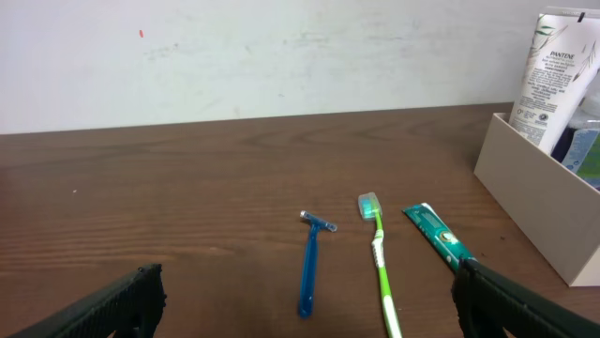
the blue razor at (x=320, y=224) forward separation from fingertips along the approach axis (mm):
215
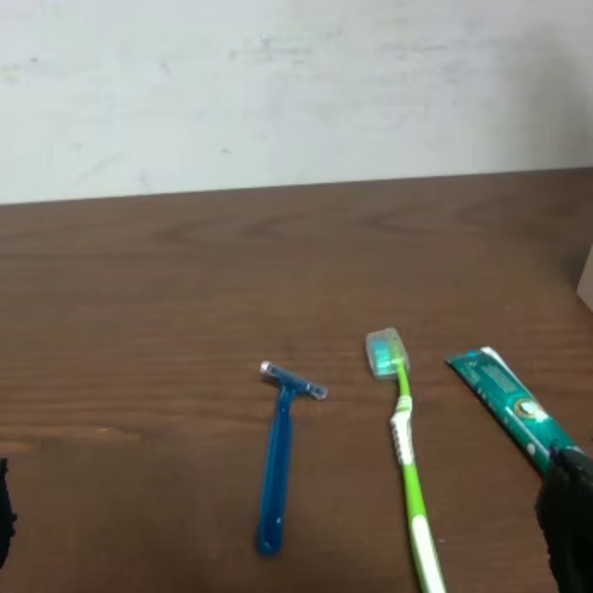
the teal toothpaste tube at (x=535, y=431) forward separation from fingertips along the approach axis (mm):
162
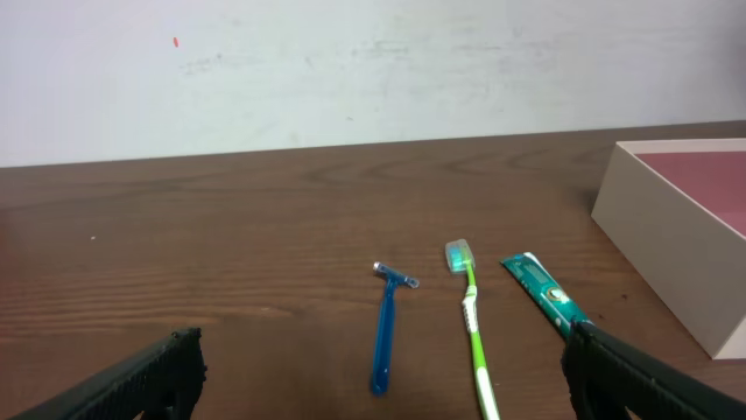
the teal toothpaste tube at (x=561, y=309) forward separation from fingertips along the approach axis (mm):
162
